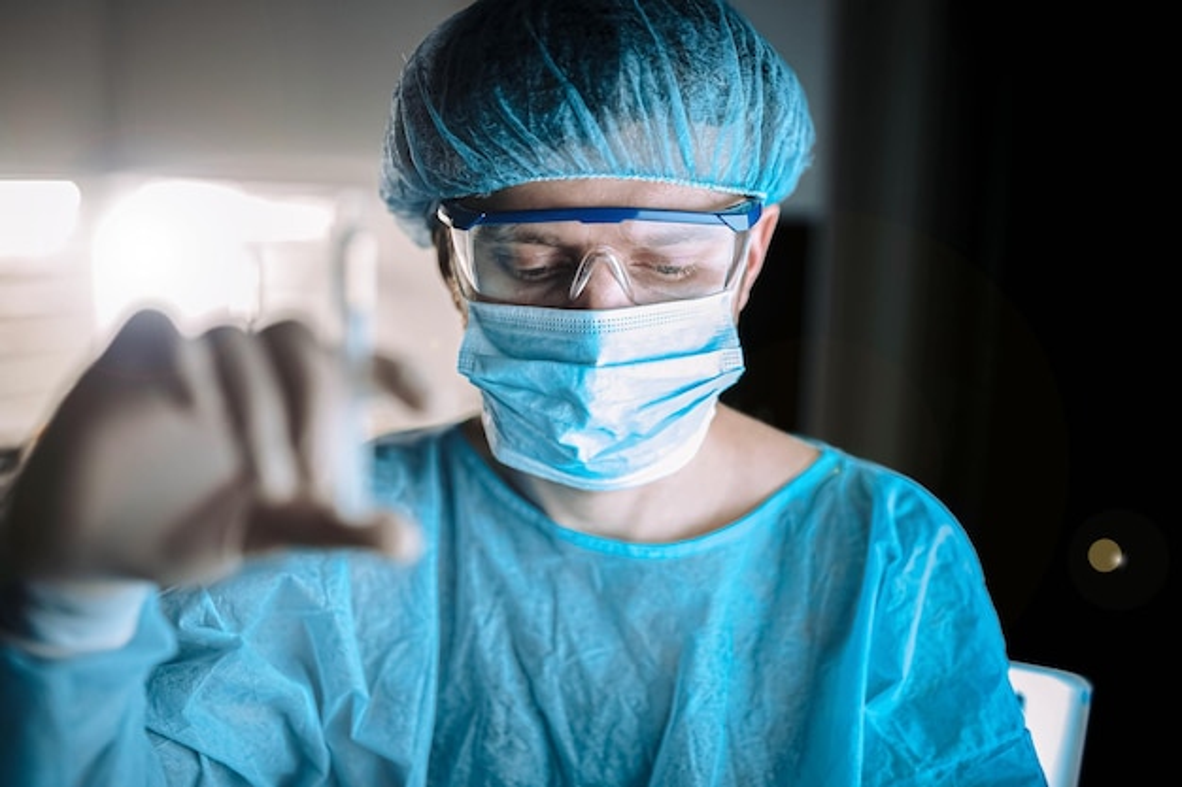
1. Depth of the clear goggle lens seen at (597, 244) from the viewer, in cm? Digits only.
66.5
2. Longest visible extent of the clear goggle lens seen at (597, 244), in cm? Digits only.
14.2
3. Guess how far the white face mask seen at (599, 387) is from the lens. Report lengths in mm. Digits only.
671
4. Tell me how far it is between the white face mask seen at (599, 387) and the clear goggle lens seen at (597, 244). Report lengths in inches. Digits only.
2.7
